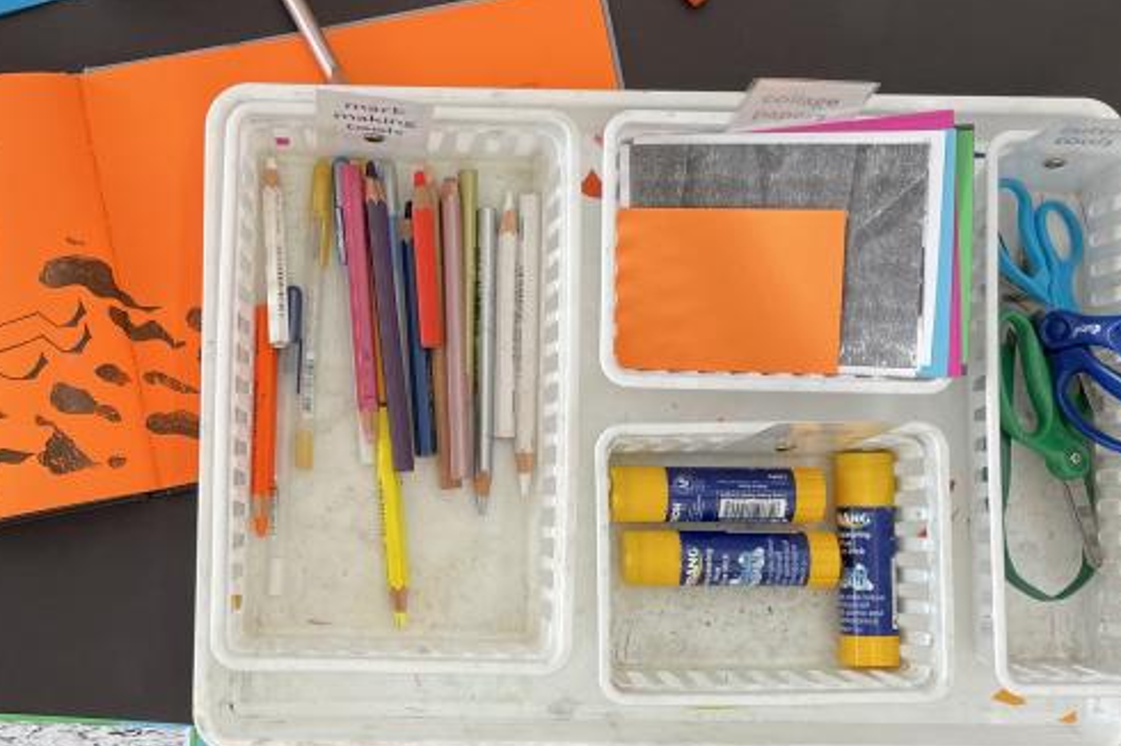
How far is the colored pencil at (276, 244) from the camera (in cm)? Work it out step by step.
Edges: (270, 162), (280, 349)
Physical size parallel to the image plane ~ 12.7 cm
Apparent size = sqrt((280 - 270)**2 + (349 - 162)**2) = 187 px
Focal length ~ 1100 px
Depth = focal length * physical size / apparent size = 1100 * 12.7 / 187 = 74.7 cm
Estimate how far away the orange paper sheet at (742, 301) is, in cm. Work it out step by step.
Edges: (613, 291), (844, 291)
Physical size parallel to the image plane ~ 14.4 cm
Apparent size = 844 - 613 = 231 px
Depth = focal length * physical size / apparent size = 1100 * 14.4 / 231 = 68.6 cm
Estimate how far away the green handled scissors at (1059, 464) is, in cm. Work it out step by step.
Edges: (1026, 310), (1034, 601)
Physical size parallel to the image plane ~ 18.9 cm
Apparent size = sqrt((1034 - 1026)**2 + (601 - 310)**2) = 291 px
Depth = focal length * physical size / apparent size = 1100 * 18.9 / 291 = 71.4 cm
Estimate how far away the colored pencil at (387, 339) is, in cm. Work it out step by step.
Edges: (374, 169), (407, 473)
Physical size parallel to the image plane ~ 20.4 cm
Apparent size = sqrt((407 - 374)**2 + (473 - 169)**2) = 306 px
Depth = focal length * physical size / apparent size = 1100 * 20.4 / 306 = 73.3 cm
